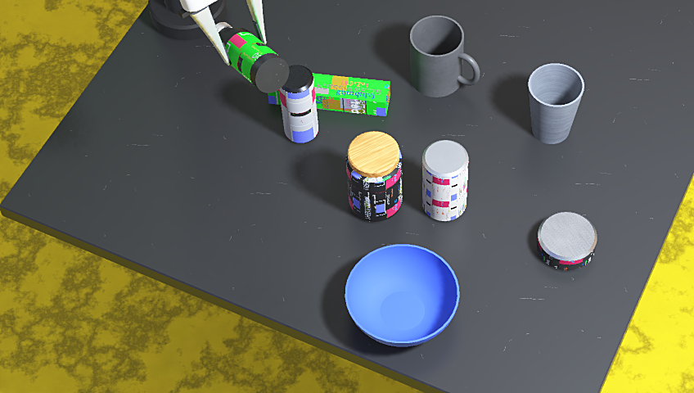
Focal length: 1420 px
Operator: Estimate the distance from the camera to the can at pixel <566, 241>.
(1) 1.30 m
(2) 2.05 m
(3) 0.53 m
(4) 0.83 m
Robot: 2
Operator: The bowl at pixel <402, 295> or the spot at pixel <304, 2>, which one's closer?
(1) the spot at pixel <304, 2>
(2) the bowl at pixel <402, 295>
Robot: 2
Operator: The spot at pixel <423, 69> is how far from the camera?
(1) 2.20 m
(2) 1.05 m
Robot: 1
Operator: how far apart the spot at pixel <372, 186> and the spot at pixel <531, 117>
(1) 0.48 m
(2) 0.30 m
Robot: 2
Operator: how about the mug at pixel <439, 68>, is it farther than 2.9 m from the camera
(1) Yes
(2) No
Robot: 2
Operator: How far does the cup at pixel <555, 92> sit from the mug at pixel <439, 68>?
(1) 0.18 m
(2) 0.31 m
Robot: 1
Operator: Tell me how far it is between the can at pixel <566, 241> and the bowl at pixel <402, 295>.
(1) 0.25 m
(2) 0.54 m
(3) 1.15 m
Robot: 1
